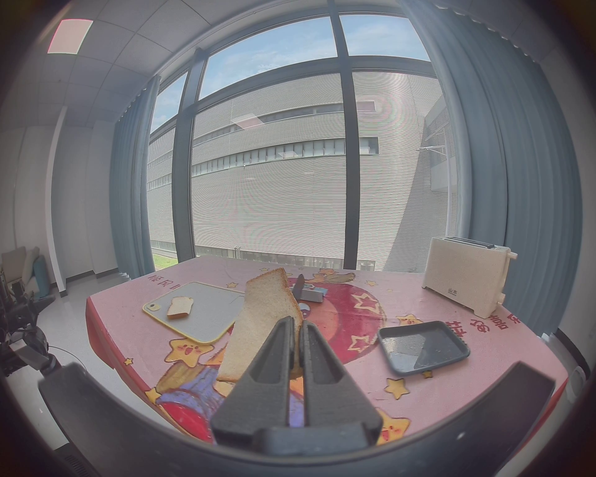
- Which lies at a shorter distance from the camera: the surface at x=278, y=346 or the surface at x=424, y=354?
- The surface at x=278, y=346.
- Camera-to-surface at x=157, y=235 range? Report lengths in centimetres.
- Approx. 163.4 cm.
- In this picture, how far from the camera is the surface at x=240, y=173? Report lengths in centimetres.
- Approx. 113.9 cm.
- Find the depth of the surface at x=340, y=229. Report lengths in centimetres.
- Approx. 99.6 cm.
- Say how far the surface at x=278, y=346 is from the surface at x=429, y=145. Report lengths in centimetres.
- Approx. 113.6 cm.
